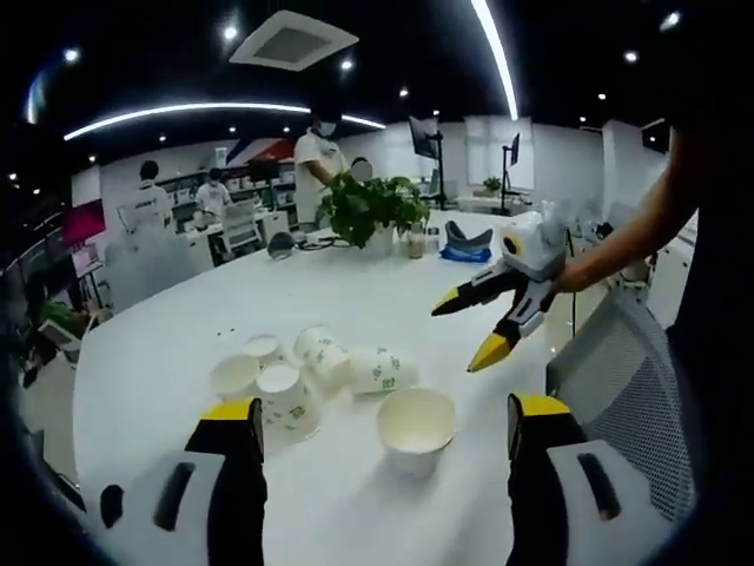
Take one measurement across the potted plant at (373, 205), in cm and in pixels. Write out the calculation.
Real span ≈ 30.3 cm
Endpoints: (341, 237), (402, 177)
Span in pixels = √((402 - 341)² + (237 - 177)²) = 86 px
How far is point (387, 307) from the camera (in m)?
0.560
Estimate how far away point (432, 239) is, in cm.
89.9
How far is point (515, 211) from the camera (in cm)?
287.7
